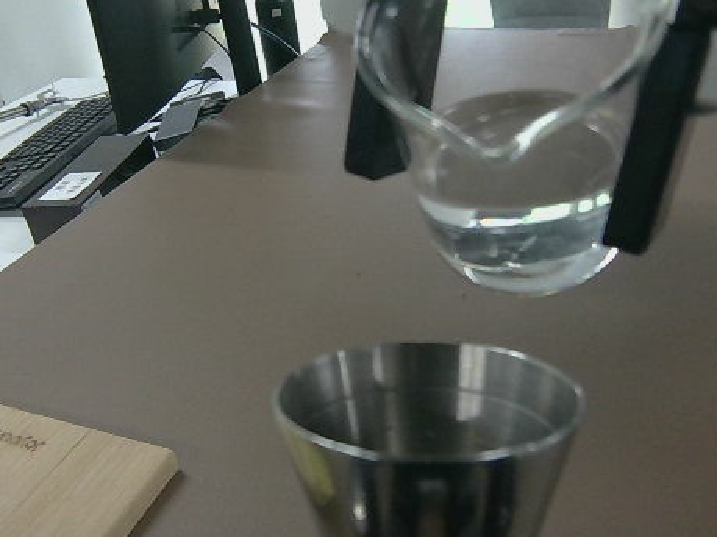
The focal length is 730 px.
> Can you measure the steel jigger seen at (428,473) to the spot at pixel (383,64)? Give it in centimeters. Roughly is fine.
approx 7 cm
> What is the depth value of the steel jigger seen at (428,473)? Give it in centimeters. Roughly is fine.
About 11 cm from the camera.
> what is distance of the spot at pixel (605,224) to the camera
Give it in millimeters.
Depth: 129 mm.
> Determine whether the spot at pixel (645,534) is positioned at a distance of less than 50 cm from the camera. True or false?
True.
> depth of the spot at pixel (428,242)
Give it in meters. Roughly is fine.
About 0.66 m.
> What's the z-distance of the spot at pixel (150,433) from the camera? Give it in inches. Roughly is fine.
Roughly 19 in.
